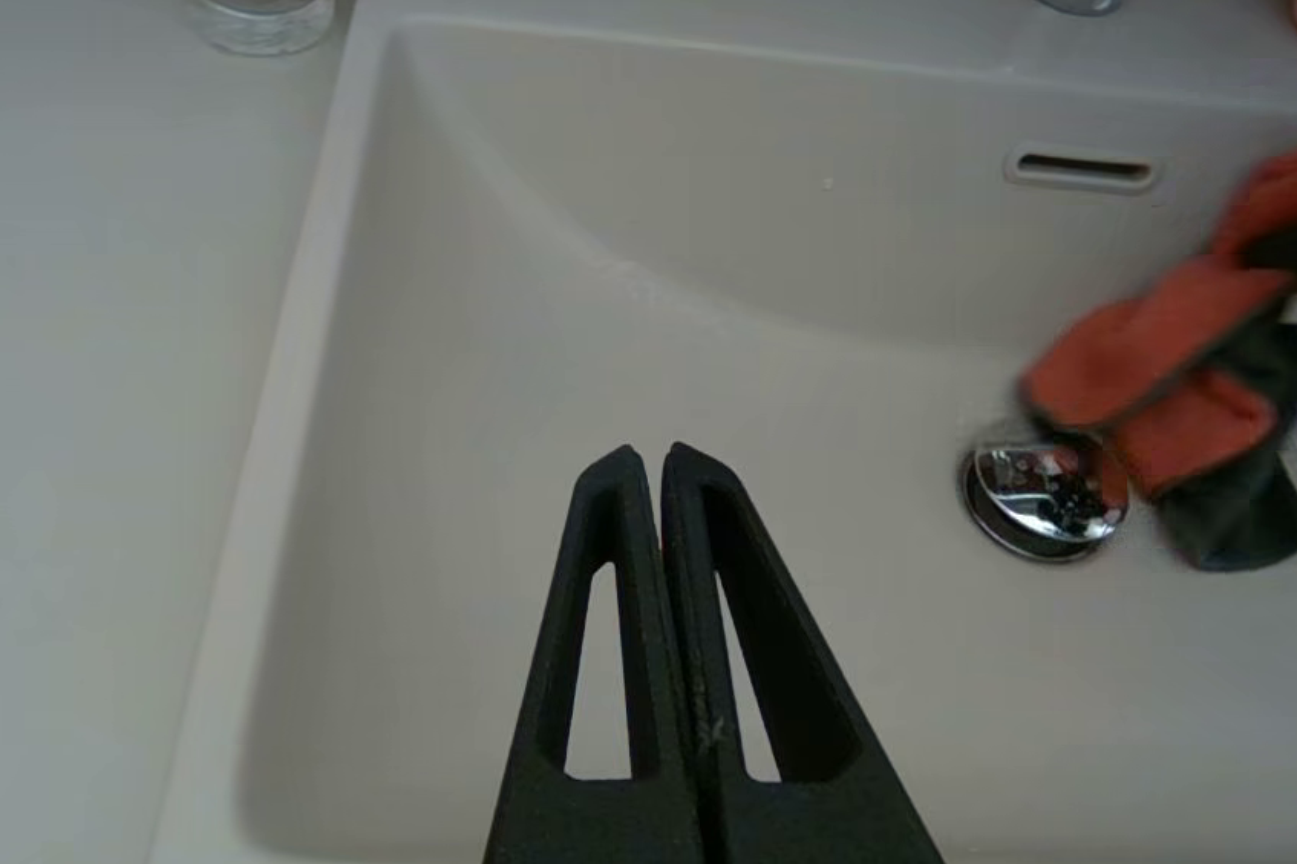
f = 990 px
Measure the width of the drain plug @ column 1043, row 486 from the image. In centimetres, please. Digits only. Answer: 7.1
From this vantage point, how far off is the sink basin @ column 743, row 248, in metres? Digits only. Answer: 0.442
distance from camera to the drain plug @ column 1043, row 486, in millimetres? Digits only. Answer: 424
